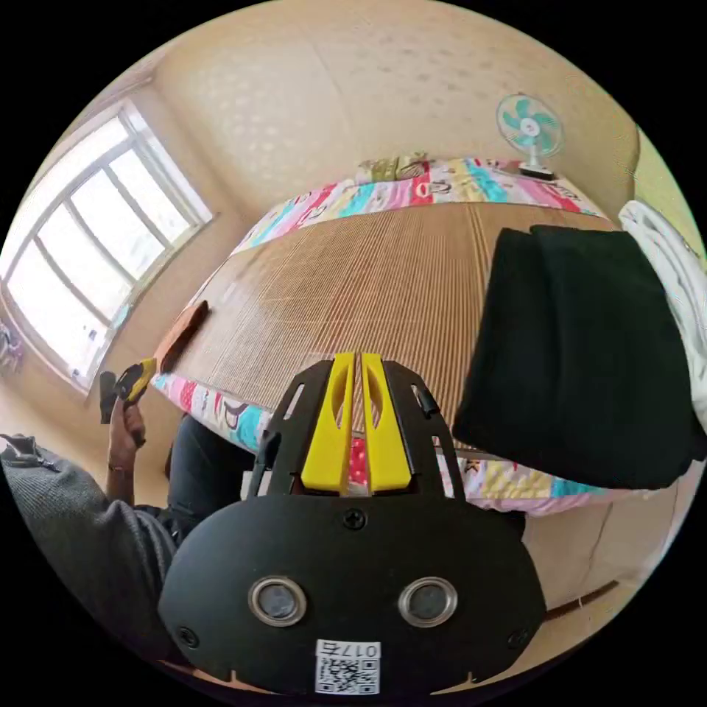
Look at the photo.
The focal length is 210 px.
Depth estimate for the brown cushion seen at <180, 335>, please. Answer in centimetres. Depth: 72.0 cm.
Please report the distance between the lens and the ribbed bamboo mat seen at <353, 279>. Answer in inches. About 20.5 in.
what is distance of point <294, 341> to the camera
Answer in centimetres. Approximately 48.2 cm.
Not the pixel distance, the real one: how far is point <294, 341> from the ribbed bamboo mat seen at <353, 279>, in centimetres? I get 22.4 cm.
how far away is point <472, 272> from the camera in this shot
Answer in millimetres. That's 395 mm.
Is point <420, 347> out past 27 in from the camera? No.
